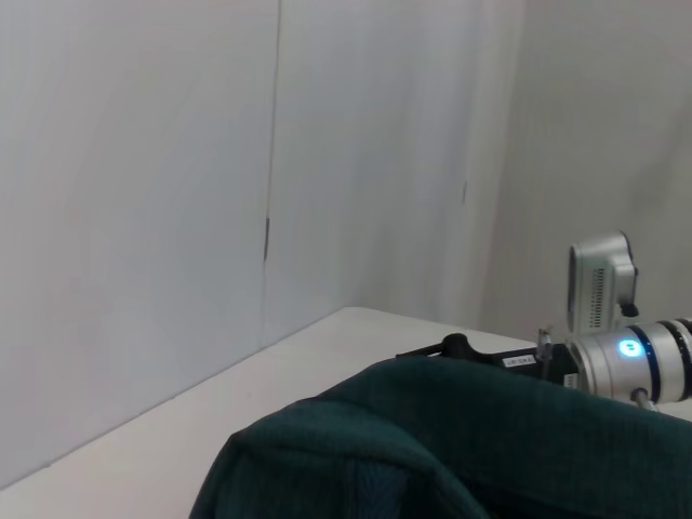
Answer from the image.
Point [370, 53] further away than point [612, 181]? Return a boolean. false
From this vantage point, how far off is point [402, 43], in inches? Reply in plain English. The camera sees point [402, 43] at a depth of 33.9 in.
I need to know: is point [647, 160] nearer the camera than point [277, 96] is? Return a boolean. false
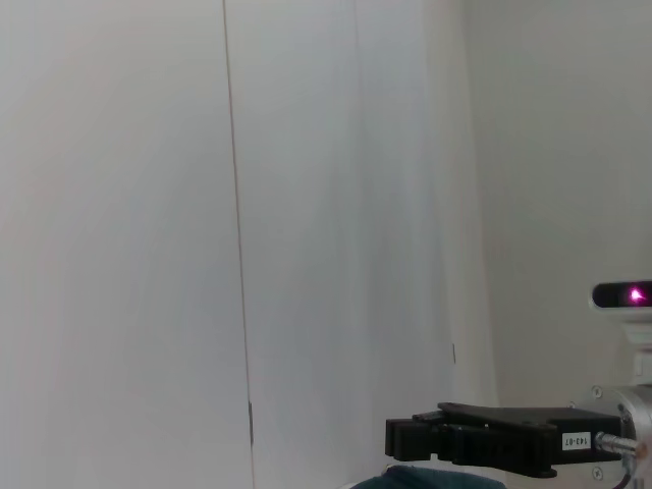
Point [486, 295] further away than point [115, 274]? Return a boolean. true
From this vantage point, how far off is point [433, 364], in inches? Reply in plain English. The camera sees point [433, 364] at a depth of 46.4 in.
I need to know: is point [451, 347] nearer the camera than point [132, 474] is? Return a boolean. false
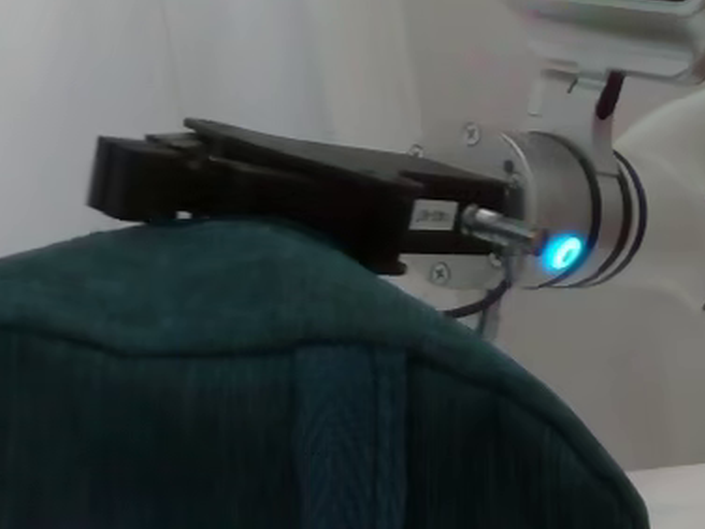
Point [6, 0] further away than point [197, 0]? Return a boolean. false
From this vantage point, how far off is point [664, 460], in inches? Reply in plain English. The camera sees point [664, 460] at a depth of 63.6 in.
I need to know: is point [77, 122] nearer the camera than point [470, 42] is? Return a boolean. true
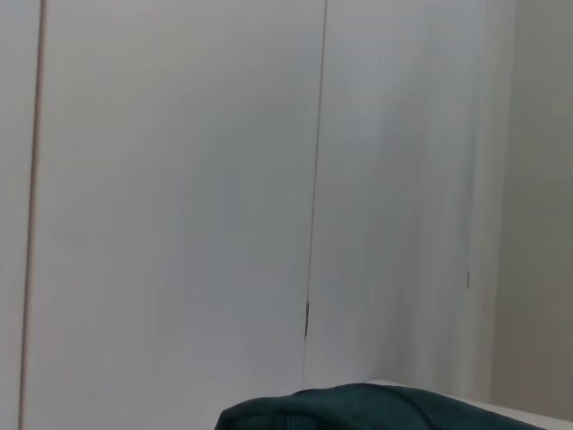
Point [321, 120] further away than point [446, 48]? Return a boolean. false
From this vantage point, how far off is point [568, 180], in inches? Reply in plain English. The camera sees point [568, 180] at a depth of 58.2 in.
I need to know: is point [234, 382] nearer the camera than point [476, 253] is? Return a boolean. true
